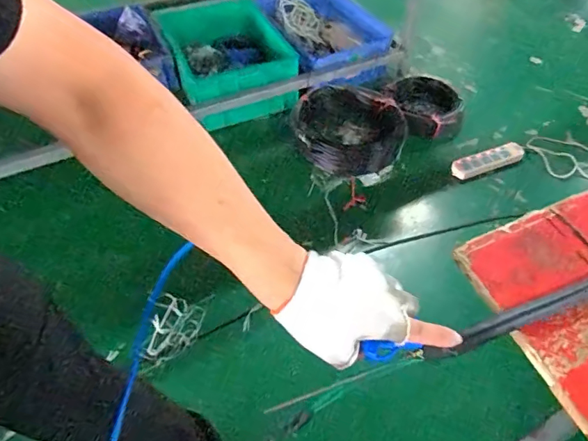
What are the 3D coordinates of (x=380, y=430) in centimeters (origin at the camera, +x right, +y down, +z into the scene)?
(21.0, 50.8, 109.5)

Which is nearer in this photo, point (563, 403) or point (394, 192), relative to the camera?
point (563, 403)

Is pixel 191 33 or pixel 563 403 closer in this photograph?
pixel 563 403

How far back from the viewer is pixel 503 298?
480 mm

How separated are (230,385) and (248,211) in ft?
3.046

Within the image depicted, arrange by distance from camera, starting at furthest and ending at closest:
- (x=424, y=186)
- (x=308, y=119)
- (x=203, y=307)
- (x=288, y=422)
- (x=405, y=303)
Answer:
(x=308, y=119), (x=424, y=186), (x=203, y=307), (x=288, y=422), (x=405, y=303)

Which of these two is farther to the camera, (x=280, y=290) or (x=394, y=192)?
(x=394, y=192)

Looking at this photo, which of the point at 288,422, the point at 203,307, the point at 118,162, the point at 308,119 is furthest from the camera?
the point at 308,119

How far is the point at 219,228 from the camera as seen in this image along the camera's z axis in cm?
40.4

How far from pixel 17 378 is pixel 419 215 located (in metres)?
1.226

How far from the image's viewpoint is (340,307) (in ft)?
1.406

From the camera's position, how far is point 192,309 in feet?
4.283

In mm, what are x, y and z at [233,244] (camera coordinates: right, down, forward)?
(-51, 21, 407)

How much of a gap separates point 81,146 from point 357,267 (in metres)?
0.254

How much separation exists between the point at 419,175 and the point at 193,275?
851mm

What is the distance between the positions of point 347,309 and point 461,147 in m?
1.418

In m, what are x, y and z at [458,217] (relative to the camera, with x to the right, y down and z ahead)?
(0.548, -0.010, 1.476)

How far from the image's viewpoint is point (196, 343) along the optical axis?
1255 mm

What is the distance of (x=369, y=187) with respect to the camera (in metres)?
1.628

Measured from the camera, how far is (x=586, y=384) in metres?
0.400

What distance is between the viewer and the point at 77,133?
1.196 ft

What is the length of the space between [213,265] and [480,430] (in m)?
0.817

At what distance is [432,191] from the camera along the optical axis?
1.572 meters
